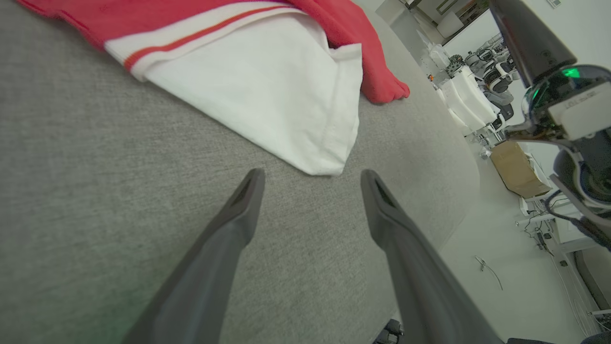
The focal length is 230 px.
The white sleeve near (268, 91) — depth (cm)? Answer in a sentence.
The white sleeve near (268, 91) lies at roughly 14.3 cm from the camera.
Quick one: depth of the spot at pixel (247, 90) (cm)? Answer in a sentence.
From where the picture was taken, the spot at pixel (247, 90) is about 13.5 cm away.
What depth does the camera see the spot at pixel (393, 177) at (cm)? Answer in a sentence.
Looking through the camera, the spot at pixel (393, 177) is about 22.0 cm away.
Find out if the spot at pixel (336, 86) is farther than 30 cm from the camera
No
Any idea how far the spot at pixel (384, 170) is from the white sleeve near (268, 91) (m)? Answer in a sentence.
In the real scene, the spot at pixel (384, 170) and the white sleeve near (268, 91) are separated by 0.128 m, point to point.
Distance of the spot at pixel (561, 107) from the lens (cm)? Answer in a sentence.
From the viewpoint of this photo, the spot at pixel (561, 107) is 13.3 cm away.
